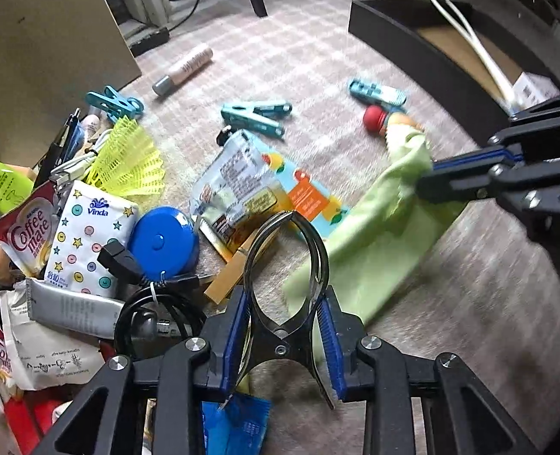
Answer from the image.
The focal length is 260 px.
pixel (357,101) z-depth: 8.2 inches
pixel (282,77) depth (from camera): 8.8 inches
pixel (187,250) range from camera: 6.3 inches
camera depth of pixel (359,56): 9.1 inches
